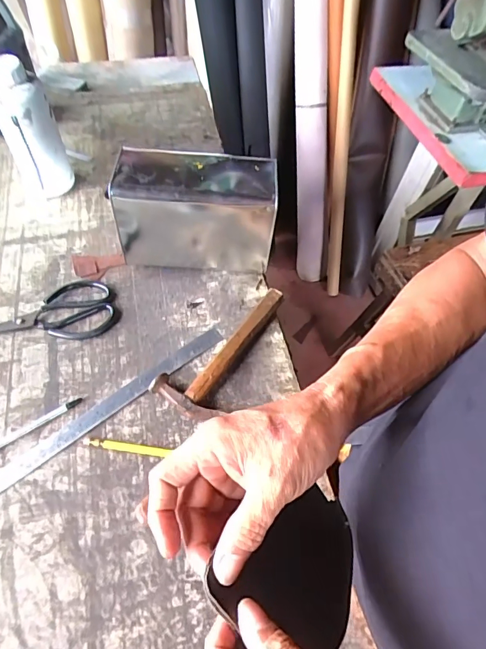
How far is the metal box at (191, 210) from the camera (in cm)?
66.3
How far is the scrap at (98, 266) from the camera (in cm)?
69.3
